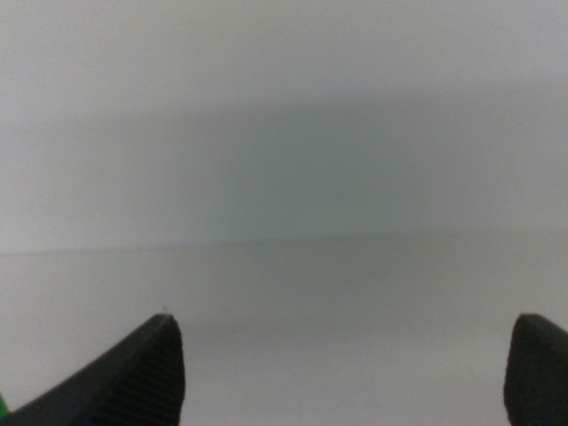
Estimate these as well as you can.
[request] How far away does point x=479, y=102 sit from the point where this was shot? Roughly is fine.
[reply] roughly 556 millimeters
[request] I'd like the distance from the camera to point x=253, y=334. Roughly is fine.
[reply] roughly 511 millimeters
[request] Distance of point x=410, y=68 from the lens? Roughly is fine.
[reply] roughly 551 millimeters
[request] What's the depth of point x=64, y=310 in this frame? Roughly is fine.
[reply] roughly 593 millimeters
